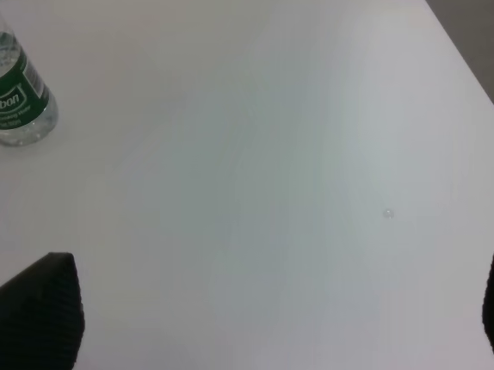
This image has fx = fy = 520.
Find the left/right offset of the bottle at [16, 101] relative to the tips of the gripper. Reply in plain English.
Roughly 20.8 cm left.
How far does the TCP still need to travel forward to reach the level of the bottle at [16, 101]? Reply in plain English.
31.7 cm in the pointing direction.
